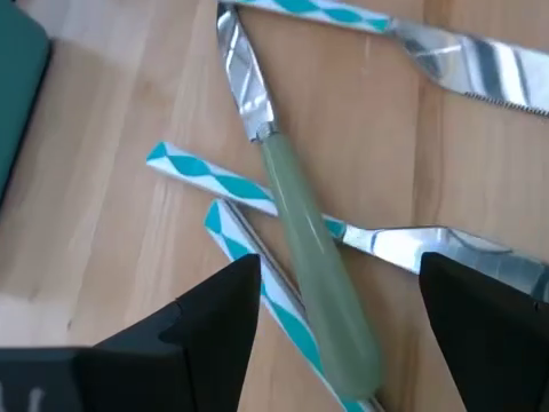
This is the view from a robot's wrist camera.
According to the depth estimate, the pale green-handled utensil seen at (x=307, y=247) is 0.127 m from the camera.
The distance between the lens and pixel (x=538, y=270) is 0.095 m.
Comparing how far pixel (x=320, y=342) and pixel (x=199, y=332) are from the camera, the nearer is pixel (x=199, y=332).
